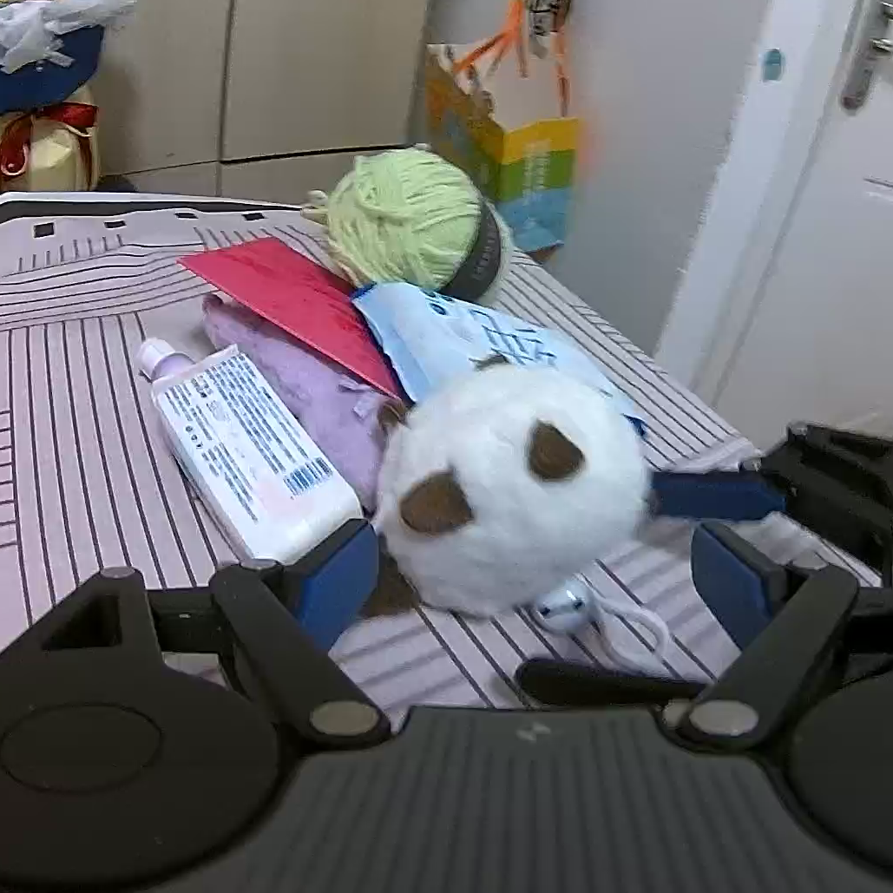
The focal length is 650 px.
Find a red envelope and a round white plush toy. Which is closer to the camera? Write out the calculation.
Red envelope: pixel (269, 276), depth ≈ 26.2 cm
Round white plush toy: pixel (515, 476), depth ≈ 17.1 cm
Depths: 17.1 < 26.2
Closer to the camera: round white plush toy
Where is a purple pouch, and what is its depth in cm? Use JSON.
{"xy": [322, 394], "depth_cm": 23.2}
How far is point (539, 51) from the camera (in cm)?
74.4
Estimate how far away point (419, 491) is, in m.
0.17
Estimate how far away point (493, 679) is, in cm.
18.7
